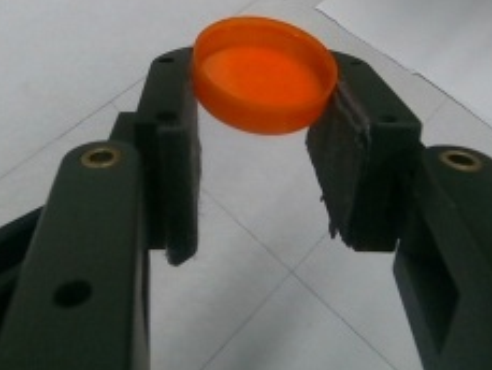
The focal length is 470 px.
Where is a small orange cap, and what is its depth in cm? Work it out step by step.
Location: (263, 76)
Opposite edges: (192, 76), (338, 76)
Span in pixels = 338 − 192 = 146 px
Real span ≈ 3.2 cm
Depth = focal length × real span / span in pixels = 470 × 3.2 / 146 = 10.3 cm
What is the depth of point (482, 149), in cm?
17.1
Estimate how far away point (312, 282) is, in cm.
14.1
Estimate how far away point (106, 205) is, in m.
0.066
